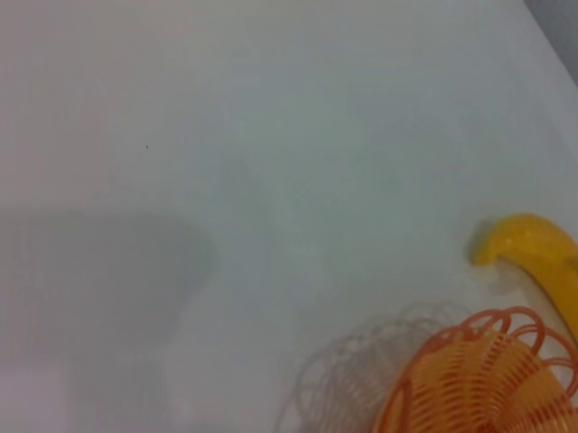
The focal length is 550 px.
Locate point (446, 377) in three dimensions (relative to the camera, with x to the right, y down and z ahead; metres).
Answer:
(0.081, 0.078, 0.273)

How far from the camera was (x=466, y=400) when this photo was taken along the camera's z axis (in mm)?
281

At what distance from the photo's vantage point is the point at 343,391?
25.1 cm

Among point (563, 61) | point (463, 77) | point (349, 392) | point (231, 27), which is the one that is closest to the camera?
point (349, 392)

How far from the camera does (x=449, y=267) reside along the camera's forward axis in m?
0.35

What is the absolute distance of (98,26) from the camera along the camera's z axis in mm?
267

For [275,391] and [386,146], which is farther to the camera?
[386,146]

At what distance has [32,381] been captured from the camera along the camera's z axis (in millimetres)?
177

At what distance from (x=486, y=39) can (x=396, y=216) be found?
1.153ft

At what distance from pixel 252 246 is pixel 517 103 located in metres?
0.41

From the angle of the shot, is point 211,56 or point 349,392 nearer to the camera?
point 349,392

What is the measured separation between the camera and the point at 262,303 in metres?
0.25

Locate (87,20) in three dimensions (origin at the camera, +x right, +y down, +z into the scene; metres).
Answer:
(-0.093, -0.095, 0.264)

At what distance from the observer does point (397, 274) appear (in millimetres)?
315

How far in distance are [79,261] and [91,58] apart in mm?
104

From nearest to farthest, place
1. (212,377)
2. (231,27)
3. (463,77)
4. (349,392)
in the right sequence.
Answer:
(212,377) < (349,392) < (231,27) < (463,77)

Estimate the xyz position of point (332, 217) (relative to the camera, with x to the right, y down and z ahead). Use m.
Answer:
(0.028, -0.001, 0.305)

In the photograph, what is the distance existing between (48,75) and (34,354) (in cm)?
12.1

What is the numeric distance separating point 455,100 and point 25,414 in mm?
413

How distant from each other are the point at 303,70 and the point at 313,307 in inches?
6.56

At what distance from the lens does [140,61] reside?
273mm

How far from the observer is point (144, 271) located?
219 millimetres
